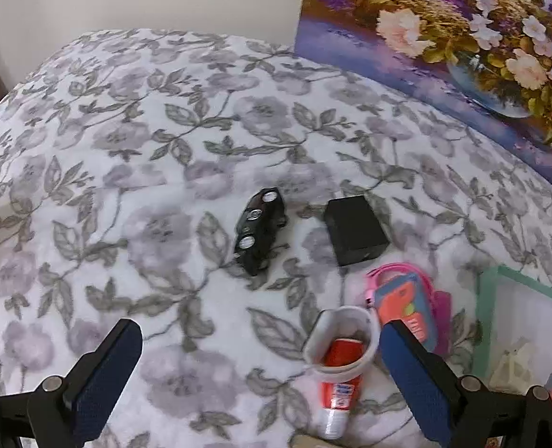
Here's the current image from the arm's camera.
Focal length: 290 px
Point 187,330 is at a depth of 0.203 meters.
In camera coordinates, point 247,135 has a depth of 0.305 meters.
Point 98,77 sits 0.354 meters from the camera.
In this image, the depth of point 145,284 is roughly 0.215 meters.
